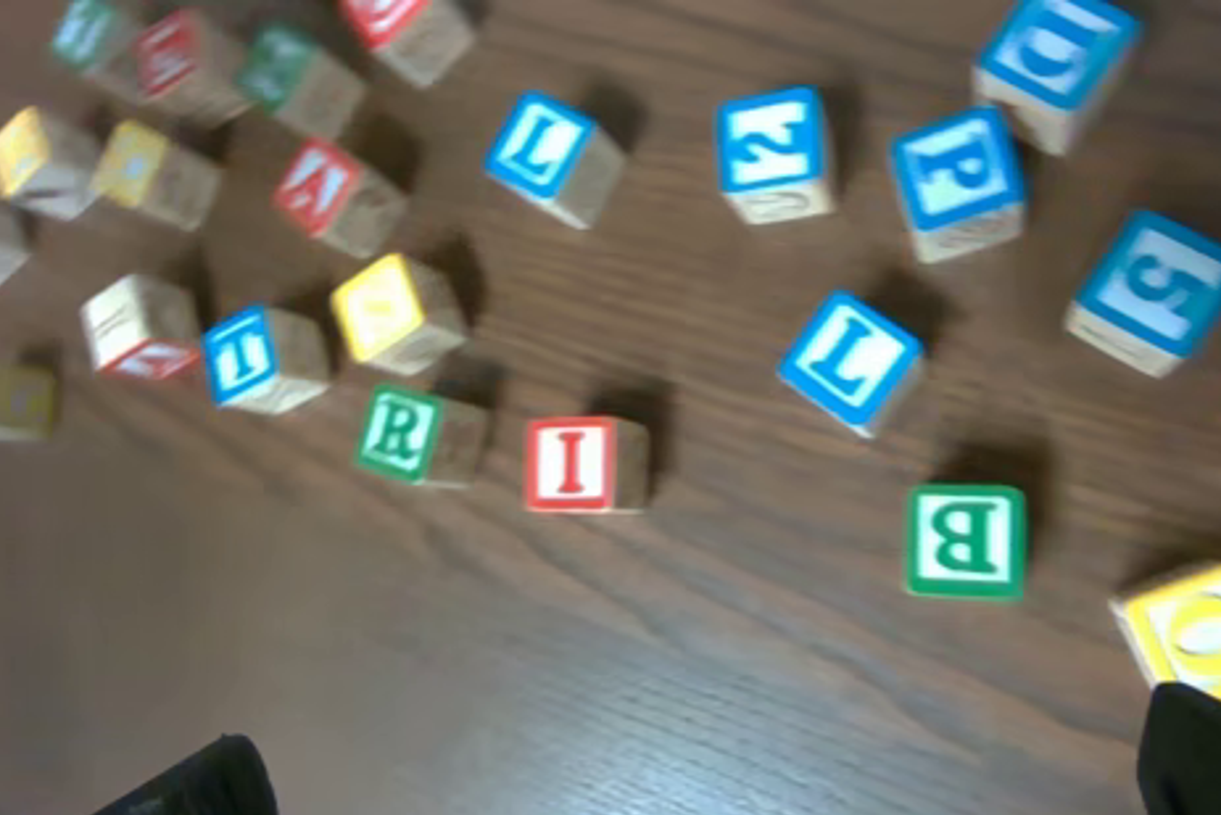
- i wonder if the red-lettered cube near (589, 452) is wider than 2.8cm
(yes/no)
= yes
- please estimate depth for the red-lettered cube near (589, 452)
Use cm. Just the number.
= 27.0
